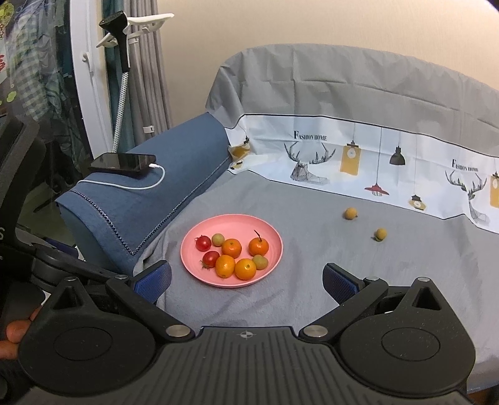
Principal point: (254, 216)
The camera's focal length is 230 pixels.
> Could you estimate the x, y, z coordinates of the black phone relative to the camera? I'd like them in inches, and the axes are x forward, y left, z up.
(17.4, 9.5, 3.6)
